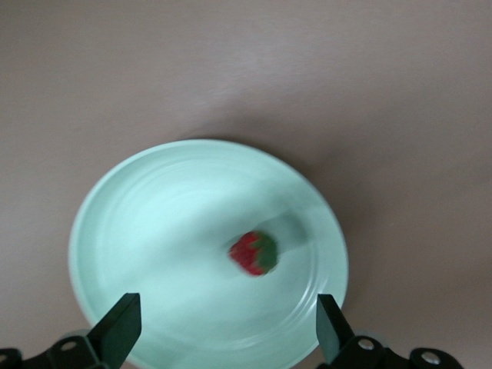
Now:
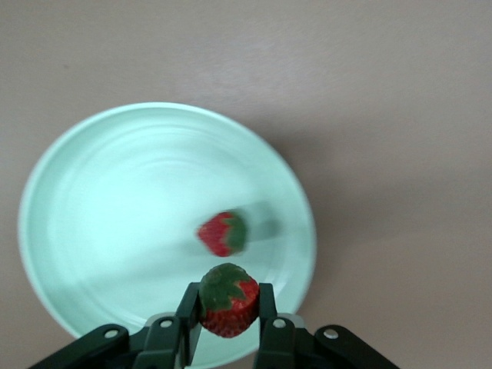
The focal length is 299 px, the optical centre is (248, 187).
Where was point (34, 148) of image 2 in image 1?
[68, 208]
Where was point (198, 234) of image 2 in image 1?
[231, 257]
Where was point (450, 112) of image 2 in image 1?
[463, 74]
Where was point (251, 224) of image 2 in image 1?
[280, 236]
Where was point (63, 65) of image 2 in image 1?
[74, 129]
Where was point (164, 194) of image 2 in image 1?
[191, 224]
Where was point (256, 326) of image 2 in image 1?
[307, 331]
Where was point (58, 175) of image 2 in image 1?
[93, 229]
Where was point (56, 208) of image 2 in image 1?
[99, 258]
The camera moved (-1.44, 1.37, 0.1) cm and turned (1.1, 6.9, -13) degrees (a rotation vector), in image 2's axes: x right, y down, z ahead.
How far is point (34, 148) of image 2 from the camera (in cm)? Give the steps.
Same point in image 1: (68, 208)
Lens distortion: small
Without the rotation = (68, 208) rotated by (-1.1, -6.9, 13) degrees = (14, 167)
Disparity in x = 14 - 34 = -20 px
Pixels from centre = 14 - 248 = -234 px
Depth = (focal length * move right - pixels from centre * move ahead) / disparity = (299 * (-1.44) - (-234) * 0.1) / (-20) = (-430.56 - (-23.4)) / (-20) = -407.16 / (-20) = 20.4 cm
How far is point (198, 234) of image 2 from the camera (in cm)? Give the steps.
Same point in image 1: (231, 257)
Lens distortion: small
Without the rotation = (231, 257) rotated by (-1.1, -6.9, 13) degrees = (178, 254)
Disparity in x = 178 - 198 = -20 px
Pixels from centre = 178 - 248 = -70 px
Depth = (focal length * move right - pixels from centre * move ahead) / disparity = (299 * (-1.44) - (-70) * 0.1) / (-20) = (-430.56 - (-7)) / (-20) = -423.56 / (-20) = 21.2 cm
